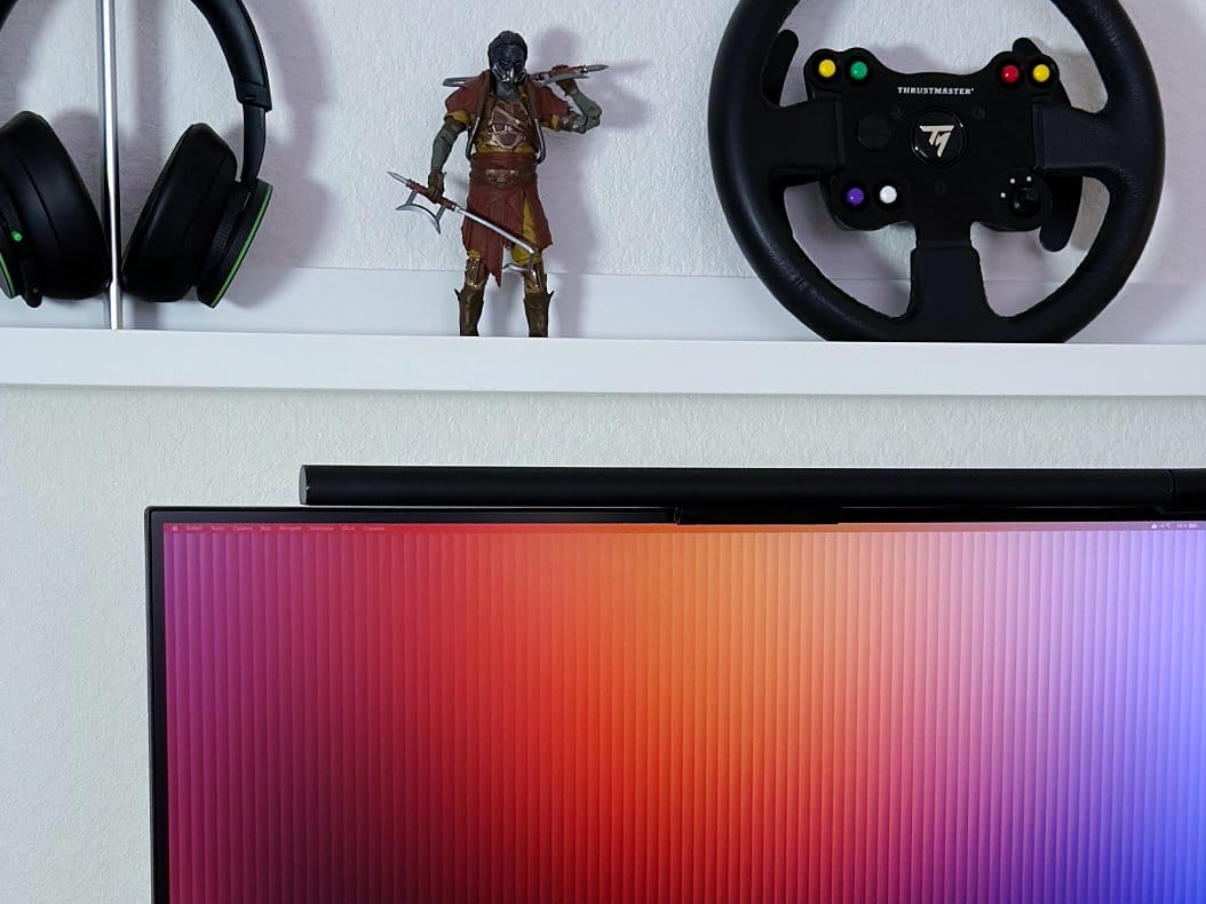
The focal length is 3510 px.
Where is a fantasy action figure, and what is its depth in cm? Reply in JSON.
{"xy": [504, 168], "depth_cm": 190.7}
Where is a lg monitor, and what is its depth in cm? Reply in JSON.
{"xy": [716, 846], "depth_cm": 176.9}
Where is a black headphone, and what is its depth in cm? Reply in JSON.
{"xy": [41, 171], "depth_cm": 182.7}
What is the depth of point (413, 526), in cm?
171.4
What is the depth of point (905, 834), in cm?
179.1
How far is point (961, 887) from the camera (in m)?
1.80
